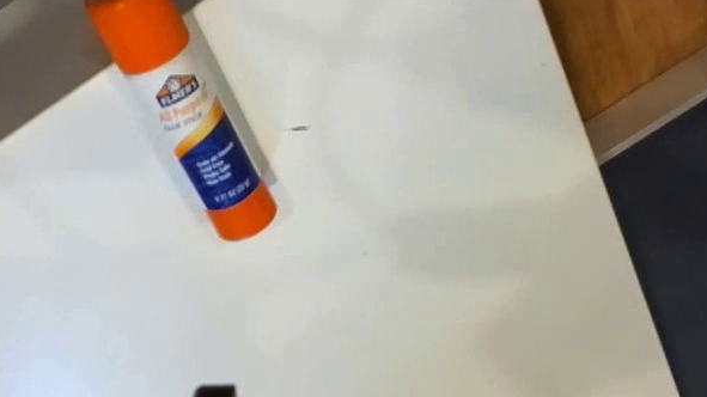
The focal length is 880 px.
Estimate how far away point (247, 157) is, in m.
0.334
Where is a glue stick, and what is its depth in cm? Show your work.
Location: (135, 16)
Endpoints: (154, 121), (210, 90)
Size in the image = sqrt((210 - 154)**2 + (121 - 90)**2) = 64 px
Real size ~ 2.3 cm
Distance = focal length * real size / size in the image = 880 * 2.3 / 64 = 31.6 cm
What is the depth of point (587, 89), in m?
1.343
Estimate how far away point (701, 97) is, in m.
1.291
